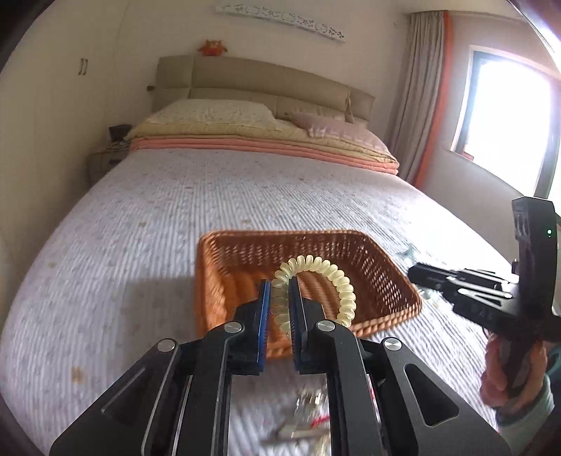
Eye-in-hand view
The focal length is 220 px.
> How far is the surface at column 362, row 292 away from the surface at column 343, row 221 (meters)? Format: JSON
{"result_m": 0.264}
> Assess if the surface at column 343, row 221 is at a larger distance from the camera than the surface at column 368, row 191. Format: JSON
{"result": false}
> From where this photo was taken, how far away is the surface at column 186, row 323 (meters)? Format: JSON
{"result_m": 0.232}
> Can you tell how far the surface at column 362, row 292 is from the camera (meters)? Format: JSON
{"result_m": 0.323}
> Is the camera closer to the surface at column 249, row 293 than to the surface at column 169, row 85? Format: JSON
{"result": true}
